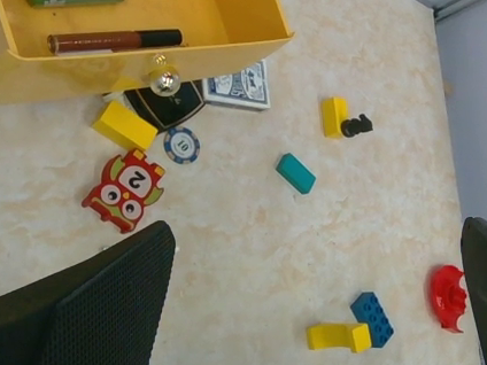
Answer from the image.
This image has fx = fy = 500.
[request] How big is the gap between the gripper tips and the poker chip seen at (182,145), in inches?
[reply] I'd put it at 15.6 in.
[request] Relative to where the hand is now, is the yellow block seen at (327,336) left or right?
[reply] My answer: right.
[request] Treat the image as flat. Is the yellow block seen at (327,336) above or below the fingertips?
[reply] In the image, the yellow block seen at (327,336) is below the fingertips.
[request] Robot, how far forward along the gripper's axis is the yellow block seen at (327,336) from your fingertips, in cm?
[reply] Approx. 13.3 cm.
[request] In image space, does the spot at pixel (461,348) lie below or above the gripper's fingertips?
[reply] The spot at pixel (461,348) appears below the gripper's fingertips in the photo.
